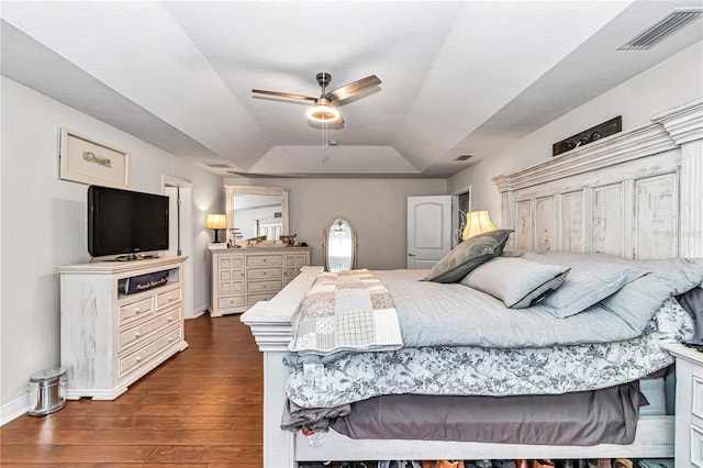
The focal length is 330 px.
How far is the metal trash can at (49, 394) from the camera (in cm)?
219.5
